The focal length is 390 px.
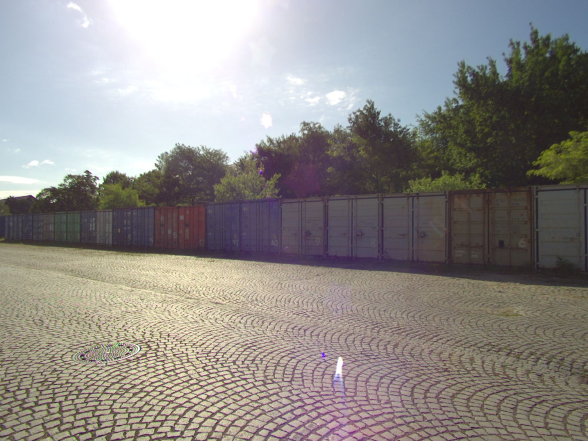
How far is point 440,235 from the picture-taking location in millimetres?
13679

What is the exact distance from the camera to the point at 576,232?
11456 millimetres

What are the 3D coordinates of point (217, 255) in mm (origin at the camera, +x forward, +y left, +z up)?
(19090, 3769, -1664)

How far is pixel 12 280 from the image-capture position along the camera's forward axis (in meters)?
10.5

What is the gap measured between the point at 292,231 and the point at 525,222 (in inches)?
345

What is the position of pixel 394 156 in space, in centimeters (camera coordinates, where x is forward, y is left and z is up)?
(3246, -821, 513)

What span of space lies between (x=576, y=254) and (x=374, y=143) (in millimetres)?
23510

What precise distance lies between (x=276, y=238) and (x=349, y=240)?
12.2 ft

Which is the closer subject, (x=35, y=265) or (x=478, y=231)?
(x=478, y=231)

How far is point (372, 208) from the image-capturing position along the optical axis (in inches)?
597

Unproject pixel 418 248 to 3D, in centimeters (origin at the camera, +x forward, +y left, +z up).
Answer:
(1409, -441, -96)

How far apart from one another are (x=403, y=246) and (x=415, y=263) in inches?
28.7

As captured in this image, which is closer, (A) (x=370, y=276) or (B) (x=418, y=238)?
(A) (x=370, y=276)

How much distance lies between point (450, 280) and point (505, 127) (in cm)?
2122

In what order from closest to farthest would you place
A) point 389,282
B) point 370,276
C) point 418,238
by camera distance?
point 389,282
point 370,276
point 418,238

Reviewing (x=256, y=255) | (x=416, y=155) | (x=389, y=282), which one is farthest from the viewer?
(x=416, y=155)

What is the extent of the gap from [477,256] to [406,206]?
2.89 m

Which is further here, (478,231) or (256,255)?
(256,255)

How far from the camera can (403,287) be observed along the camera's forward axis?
30.5ft

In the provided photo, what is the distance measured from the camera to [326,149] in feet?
146

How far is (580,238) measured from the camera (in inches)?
449

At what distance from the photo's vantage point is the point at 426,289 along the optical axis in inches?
365

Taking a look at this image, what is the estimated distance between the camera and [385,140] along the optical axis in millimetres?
34016
